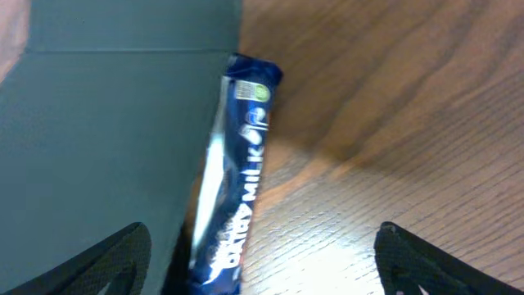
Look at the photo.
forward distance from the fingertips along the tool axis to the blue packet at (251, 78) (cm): 7.9
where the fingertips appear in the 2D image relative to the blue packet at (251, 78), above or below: below
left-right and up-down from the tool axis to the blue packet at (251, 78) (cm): left by 0.5 / up by 4.4
